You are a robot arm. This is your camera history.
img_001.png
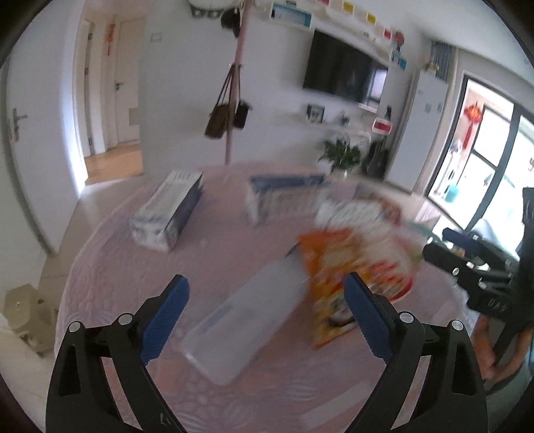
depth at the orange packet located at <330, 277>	6.9 inches
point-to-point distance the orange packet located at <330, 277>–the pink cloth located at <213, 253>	5.1 inches
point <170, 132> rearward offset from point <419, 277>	46.1 inches
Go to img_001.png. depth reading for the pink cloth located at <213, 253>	9.0 inches
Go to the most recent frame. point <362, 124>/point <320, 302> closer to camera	Point <320, 302>
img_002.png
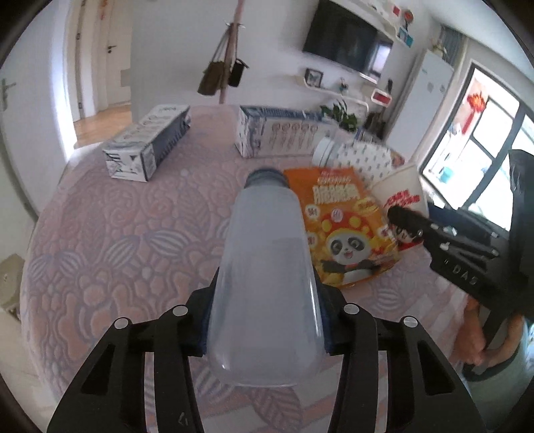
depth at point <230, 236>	4.4 inches
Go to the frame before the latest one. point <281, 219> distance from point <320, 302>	5.7 inches
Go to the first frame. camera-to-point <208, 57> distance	44.3 inches
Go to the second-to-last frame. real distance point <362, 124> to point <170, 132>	80.4 inches
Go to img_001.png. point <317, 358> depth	5.8 inches
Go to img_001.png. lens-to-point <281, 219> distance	11.5 inches
